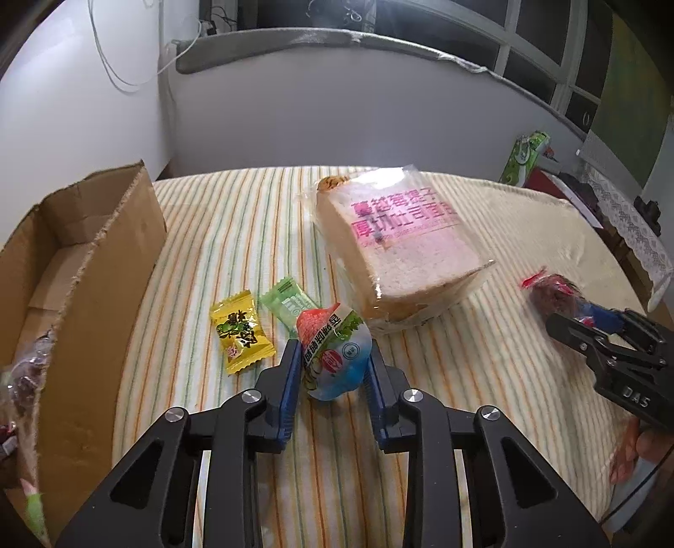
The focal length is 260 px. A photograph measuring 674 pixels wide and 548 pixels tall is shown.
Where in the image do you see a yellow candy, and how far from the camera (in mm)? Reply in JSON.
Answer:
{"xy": [240, 337], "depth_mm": 127}

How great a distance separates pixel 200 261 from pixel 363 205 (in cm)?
11.7

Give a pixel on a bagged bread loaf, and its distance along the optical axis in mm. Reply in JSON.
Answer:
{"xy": [400, 245], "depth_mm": 145}

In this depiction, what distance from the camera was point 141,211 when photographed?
0.418 feet

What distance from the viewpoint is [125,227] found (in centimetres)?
11.0

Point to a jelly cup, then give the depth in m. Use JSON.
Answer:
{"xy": [333, 350], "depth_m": 0.099}

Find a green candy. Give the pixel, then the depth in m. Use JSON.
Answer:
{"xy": [289, 304], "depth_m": 0.148}

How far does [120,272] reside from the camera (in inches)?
4.26

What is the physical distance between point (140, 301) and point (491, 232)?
30.4cm

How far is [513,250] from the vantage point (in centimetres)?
20.8

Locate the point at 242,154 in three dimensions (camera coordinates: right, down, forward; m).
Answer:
(-0.241, -0.347, 0.620)

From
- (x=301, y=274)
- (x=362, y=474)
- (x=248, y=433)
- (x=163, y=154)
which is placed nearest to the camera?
(x=248, y=433)

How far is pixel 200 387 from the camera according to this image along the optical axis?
11.3cm

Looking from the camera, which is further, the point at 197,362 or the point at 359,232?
the point at 359,232

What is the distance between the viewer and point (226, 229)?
0.614ft

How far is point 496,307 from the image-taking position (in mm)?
163

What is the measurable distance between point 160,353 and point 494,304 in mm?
224

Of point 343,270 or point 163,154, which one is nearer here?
point 343,270

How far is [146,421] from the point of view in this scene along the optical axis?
9.5 cm

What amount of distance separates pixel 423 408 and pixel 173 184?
11.27 inches

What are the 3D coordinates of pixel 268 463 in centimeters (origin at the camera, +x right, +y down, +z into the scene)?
(-2.8, 8.3, 9.4)

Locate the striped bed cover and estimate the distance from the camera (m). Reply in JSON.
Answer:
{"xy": [261, 202], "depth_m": 0.209}
